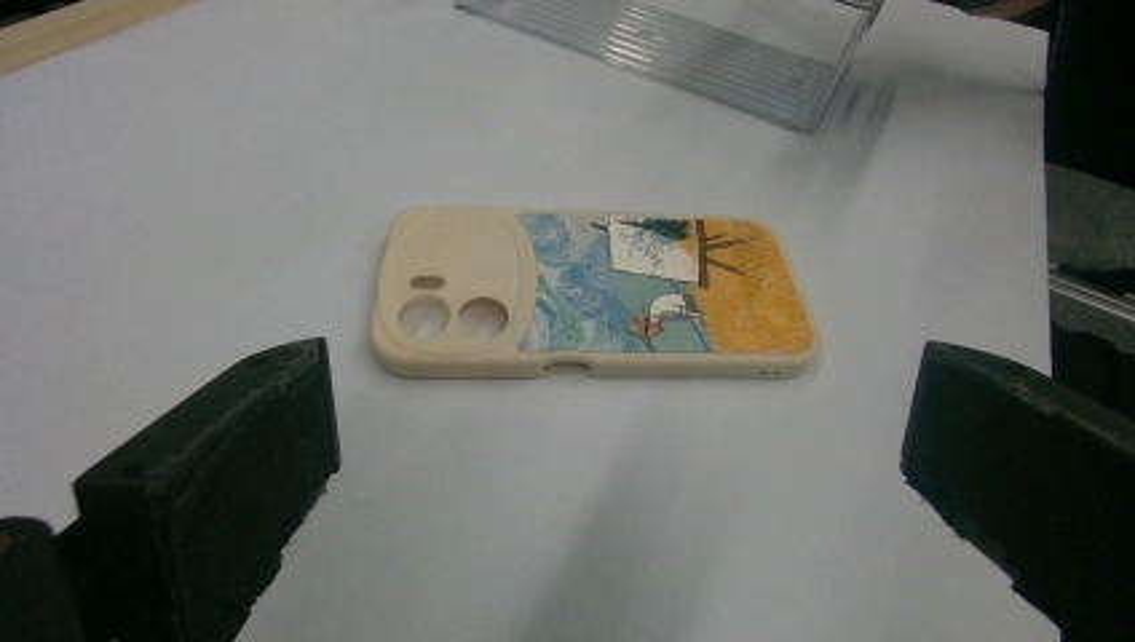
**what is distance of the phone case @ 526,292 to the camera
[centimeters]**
22.9

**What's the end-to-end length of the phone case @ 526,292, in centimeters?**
16.7

